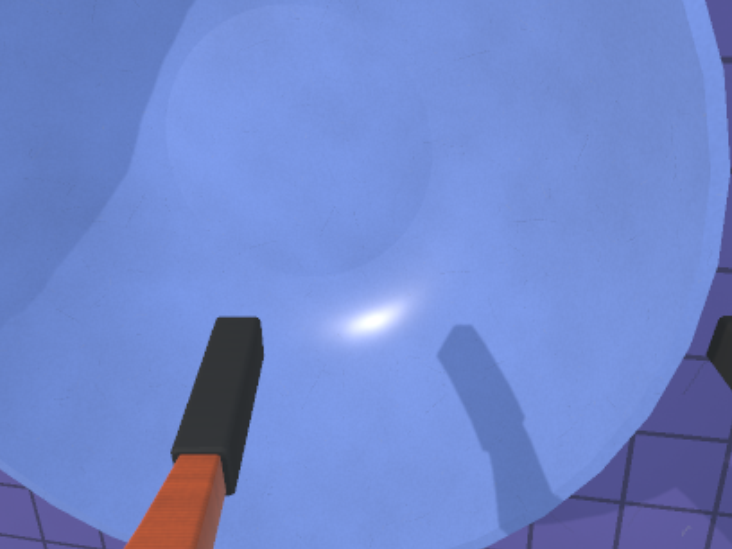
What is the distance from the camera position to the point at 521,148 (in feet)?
0.49

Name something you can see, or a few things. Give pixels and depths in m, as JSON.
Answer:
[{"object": "bowl", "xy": [270, 140], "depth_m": 0.175}]

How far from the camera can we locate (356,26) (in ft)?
0.51

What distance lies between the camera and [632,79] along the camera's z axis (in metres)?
0.11

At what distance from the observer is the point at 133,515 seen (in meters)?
0.17

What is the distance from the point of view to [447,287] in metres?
0.17

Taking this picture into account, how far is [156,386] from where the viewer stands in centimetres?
18.6

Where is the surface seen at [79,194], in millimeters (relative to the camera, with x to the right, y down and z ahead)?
(-85, -24, 181)

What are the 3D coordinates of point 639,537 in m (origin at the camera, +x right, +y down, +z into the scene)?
(0.093, 0.089, 0.213)

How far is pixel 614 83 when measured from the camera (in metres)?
0.12

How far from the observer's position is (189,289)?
194 millimetres
